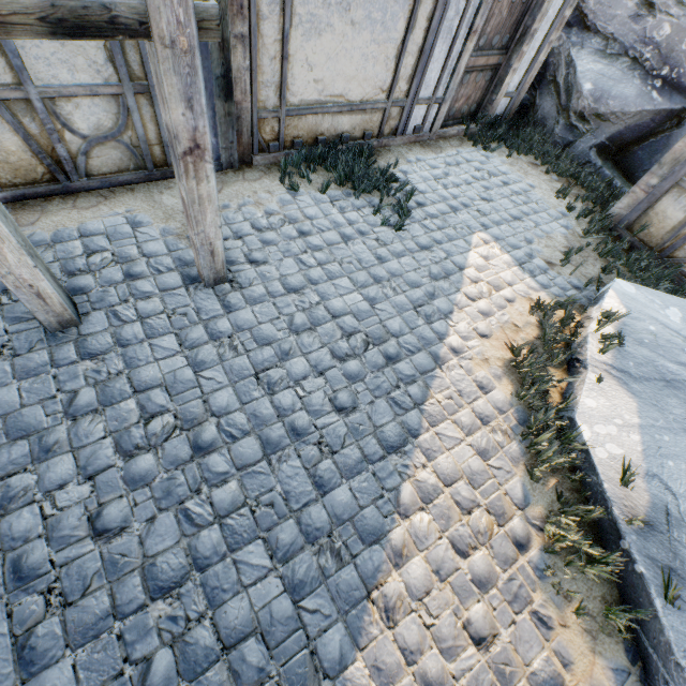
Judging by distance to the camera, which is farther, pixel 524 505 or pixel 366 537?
pixel 524 505

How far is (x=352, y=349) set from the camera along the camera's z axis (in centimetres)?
361

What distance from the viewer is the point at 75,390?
2863 millimetres

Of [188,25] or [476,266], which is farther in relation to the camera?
[476,266]

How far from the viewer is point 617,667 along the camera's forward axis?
2.61 metres

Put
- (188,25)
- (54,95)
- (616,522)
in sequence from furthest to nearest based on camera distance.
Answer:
(54,95), (616,522), (188,25)

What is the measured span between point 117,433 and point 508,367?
390 centimetres

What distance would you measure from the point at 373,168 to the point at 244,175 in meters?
1.89

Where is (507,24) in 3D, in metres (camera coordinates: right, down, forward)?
(2.56, -4.97, 5.34)

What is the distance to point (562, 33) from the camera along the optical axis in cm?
659

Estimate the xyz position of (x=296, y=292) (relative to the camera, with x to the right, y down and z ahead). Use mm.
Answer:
(-525, -573, 3863)

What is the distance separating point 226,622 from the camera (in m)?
2.30

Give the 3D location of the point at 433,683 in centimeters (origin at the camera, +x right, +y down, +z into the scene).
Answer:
(62, 233, 235)

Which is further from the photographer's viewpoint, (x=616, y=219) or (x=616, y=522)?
(x=616, y=219)

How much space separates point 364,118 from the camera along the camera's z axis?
5.26 m

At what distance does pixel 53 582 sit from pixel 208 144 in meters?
3.14

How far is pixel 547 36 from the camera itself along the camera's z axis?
228 inches

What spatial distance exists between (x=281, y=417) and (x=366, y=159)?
431cm

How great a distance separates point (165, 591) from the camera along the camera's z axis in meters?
2.32

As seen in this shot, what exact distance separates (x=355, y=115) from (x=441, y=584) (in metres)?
5.86

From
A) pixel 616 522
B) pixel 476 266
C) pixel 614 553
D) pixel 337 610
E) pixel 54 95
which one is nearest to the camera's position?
pixel 337 610

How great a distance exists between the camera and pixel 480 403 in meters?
3.58

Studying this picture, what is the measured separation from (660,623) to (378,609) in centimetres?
210
